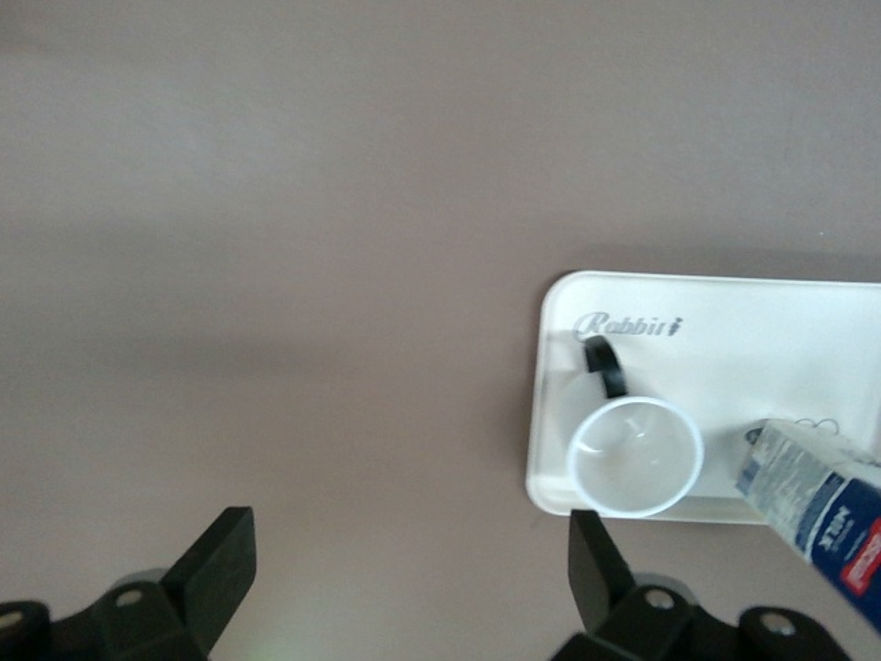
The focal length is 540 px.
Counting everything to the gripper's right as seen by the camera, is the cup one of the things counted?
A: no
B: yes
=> B
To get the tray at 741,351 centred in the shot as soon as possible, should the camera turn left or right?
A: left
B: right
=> B
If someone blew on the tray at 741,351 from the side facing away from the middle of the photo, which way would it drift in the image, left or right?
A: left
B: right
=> A
